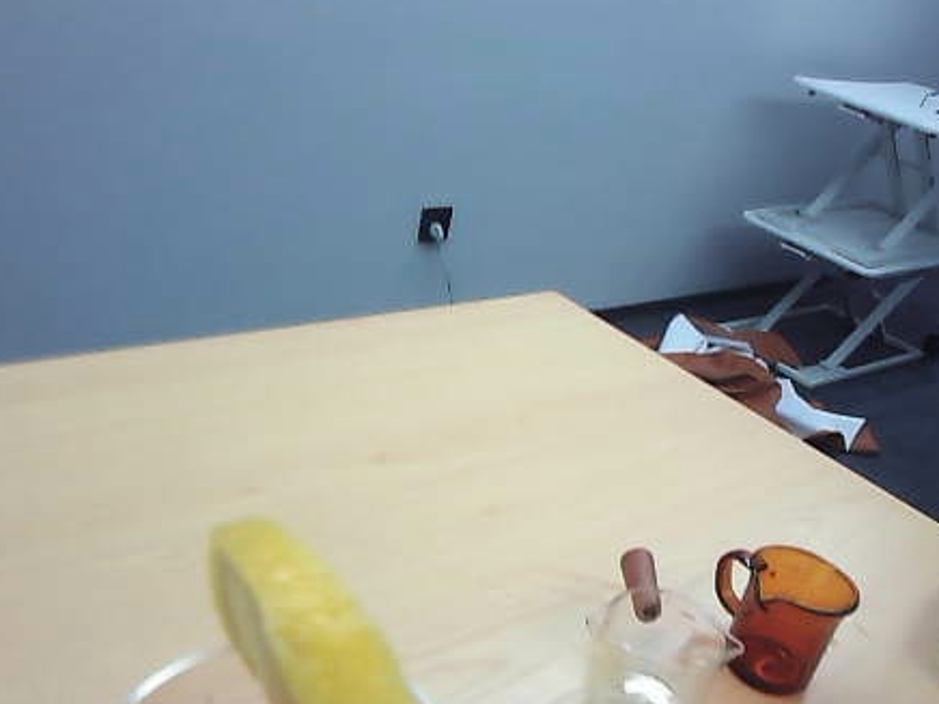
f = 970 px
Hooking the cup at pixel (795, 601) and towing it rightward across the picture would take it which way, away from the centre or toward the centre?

away from the centre

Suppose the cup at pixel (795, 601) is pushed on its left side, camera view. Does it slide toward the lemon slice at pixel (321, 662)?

no

